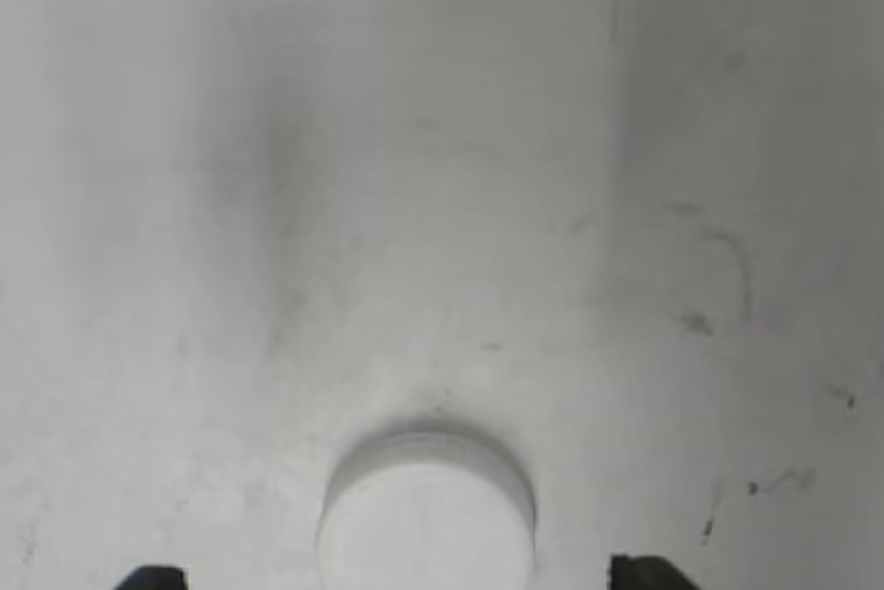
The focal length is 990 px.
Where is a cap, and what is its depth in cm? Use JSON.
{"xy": [426, 538], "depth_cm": 17.2}
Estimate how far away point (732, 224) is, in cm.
15.9
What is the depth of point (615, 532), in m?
0.18
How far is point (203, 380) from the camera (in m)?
0.17
